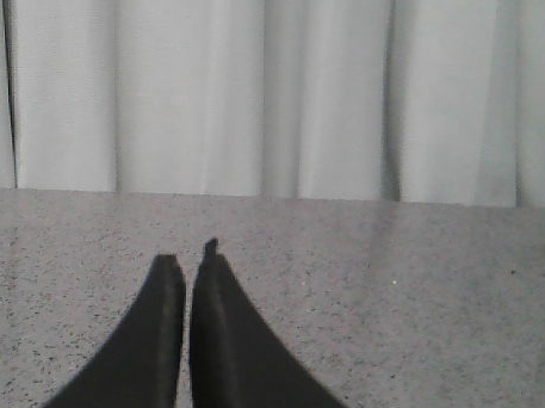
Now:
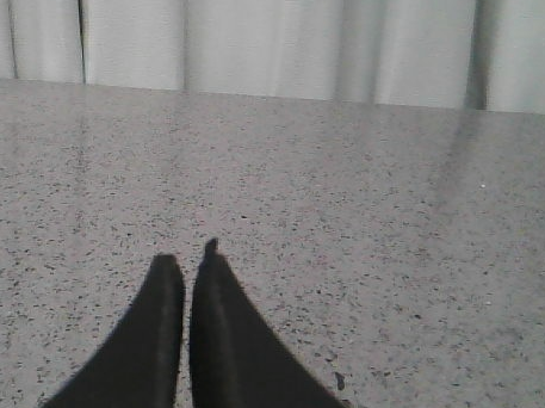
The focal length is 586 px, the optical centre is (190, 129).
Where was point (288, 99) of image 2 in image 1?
[217, 197]
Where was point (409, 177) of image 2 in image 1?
[327, 276]
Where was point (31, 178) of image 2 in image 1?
out of view
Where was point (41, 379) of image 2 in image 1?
out of view
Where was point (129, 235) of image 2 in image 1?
[51, 359]
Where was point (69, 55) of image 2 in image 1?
[1, 161]
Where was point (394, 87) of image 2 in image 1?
[315, 182]
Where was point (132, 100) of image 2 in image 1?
[64, 205]
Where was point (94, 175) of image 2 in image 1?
[20, 293]
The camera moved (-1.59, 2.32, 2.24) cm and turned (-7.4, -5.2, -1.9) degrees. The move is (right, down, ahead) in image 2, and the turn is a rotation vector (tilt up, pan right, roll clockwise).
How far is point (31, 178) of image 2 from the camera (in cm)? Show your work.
Same point in image 1: out of view, so can't triangulate
Depth ≈ 40.0 cm
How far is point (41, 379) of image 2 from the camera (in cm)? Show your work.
Same point in image 1: out of view, so can't triangulate
Depth ≈ 22.9 cm
